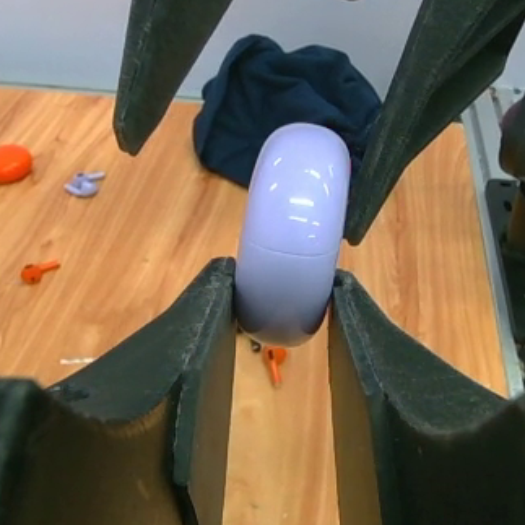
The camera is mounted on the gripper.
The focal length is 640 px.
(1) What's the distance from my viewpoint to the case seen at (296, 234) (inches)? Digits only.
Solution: 4.8
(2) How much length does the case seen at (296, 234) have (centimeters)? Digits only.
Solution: 4.7
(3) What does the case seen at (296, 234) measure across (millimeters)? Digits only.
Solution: 19
